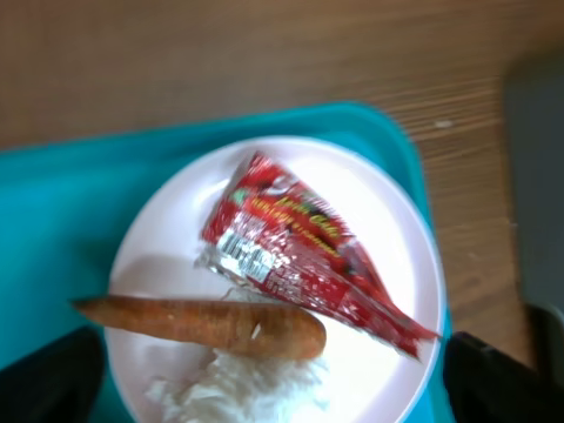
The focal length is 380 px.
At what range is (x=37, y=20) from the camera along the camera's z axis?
0.207 metres

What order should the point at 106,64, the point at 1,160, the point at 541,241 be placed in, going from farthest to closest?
the point at 541,241
the point at 106,64
the point at 1,160

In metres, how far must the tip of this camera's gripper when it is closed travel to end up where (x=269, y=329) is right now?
0.098

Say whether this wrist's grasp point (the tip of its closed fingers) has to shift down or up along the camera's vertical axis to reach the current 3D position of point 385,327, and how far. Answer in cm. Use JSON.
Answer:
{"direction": "down", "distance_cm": 2.8}

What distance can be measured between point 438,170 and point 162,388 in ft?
0.703

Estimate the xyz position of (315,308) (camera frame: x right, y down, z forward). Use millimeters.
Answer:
(18, 51, 203)

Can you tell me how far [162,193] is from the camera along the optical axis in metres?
0.193

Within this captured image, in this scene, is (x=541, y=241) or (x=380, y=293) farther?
(x=541, y=241)

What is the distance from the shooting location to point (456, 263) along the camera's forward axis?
0.842ft

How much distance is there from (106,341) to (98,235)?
0.057 meters

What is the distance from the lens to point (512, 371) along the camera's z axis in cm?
7.2

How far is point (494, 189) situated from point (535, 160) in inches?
1.21

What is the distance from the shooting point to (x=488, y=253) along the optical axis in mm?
263

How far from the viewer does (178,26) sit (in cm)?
22.3

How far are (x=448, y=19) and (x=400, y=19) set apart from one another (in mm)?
37

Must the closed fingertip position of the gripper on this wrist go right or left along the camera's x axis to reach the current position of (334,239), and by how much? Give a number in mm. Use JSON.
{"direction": "right", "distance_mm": 31}

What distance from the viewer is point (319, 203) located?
209 mm

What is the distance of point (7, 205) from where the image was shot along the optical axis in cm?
19.7

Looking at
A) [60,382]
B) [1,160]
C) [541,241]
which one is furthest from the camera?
[541,241]

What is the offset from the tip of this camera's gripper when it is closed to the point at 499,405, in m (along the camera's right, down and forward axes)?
(0.045, 0.003, -0.022)

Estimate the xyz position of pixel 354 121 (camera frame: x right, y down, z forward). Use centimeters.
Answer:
(4.4, -5.5, 23.5)

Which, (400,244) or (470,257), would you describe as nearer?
(400,244)

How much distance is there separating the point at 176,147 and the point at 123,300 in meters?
0.087

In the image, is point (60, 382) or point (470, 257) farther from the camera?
point (470, 257)

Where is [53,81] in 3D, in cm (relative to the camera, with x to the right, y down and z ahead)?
(-12.6, -7.2, 20.7)

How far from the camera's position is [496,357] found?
0.077 meters

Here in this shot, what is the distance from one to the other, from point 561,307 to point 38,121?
0.328m
